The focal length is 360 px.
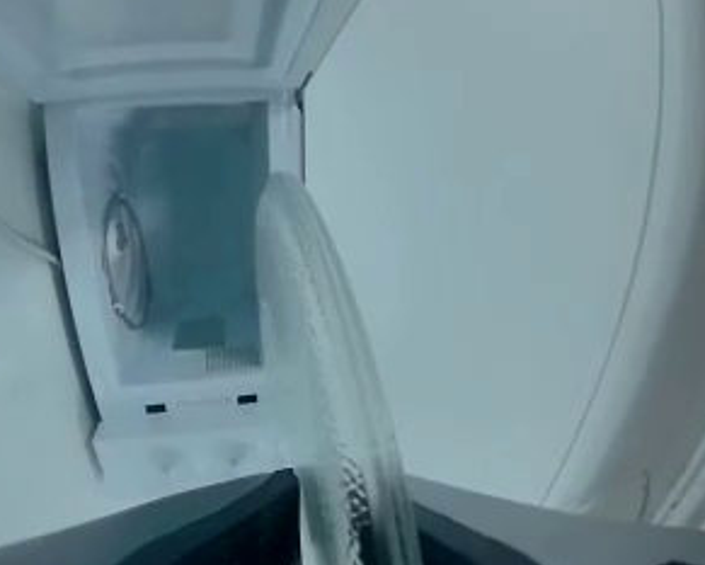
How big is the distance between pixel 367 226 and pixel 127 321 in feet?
1.402

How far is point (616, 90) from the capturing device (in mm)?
790

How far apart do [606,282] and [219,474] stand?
1112 millimetres

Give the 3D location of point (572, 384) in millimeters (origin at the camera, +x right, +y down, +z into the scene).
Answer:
(716, 319, 1089)

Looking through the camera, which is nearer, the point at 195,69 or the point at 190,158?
the point at 195,69

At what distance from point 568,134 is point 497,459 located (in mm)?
947

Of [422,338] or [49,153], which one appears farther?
[422,338]

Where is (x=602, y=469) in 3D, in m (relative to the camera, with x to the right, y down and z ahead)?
(1.190, 0.849, 1.460)

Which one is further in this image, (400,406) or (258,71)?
(400,406)

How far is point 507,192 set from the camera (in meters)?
0.752

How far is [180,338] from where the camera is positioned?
433 mm

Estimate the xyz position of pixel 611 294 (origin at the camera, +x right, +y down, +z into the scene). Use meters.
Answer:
(0.788, 0.031, 1.016)

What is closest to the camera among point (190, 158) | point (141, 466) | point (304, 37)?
point (304, 37)

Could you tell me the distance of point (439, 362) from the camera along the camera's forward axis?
32.78 inches

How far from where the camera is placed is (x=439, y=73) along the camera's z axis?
2.026 feet

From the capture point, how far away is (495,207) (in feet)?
2.463

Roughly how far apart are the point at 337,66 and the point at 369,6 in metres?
0.124

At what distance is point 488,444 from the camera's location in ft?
3.372

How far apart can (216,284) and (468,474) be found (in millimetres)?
971

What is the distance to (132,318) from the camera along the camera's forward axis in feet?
1.383

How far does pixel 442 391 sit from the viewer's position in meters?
0.869

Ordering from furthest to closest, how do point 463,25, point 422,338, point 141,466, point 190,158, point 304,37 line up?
1. point 422,338
2. point 463,25
3. point 190,158
4. point 141,466
5. point 304,37

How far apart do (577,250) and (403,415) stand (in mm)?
611
